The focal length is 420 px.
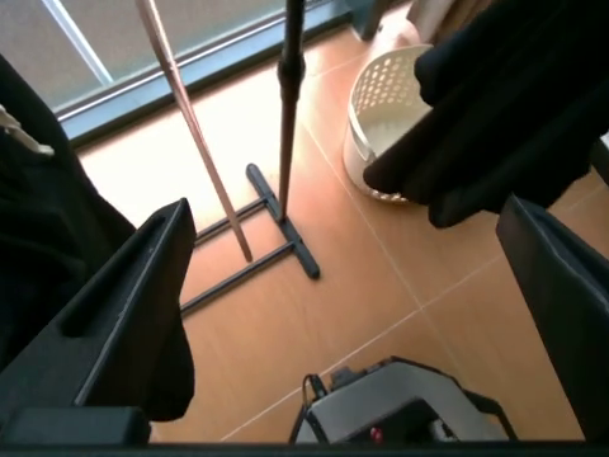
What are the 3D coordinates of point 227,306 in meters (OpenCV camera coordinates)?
(-0.222, 0.227, 1.212)

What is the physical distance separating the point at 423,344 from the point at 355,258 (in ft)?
1.07

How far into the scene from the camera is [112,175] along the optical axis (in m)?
1.27

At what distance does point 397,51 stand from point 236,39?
55.6cm

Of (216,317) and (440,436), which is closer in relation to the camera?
(440,436)

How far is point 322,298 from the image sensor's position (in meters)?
1.23

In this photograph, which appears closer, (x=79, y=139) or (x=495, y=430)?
(x=495, y=430)

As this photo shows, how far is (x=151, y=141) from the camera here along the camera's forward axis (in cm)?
130.1

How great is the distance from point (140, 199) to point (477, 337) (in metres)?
1.10

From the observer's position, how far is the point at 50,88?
3.782 ft

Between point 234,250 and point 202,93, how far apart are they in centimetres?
52.9

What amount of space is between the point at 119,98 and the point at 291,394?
101.7cm

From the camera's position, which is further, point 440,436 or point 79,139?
point 79,139

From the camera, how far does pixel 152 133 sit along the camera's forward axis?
1307 millimetres

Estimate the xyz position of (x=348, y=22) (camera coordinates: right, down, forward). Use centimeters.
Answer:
(15.6, -72.9, 145.0)

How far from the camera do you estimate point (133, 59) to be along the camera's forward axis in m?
1.22

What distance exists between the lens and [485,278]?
1280 mm

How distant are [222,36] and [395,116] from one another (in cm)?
61.1

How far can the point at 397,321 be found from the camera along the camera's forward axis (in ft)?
4.04

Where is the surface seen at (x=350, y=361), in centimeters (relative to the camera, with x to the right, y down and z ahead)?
(13.6, 38.5, 119.2)

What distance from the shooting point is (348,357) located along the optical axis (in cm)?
119.6
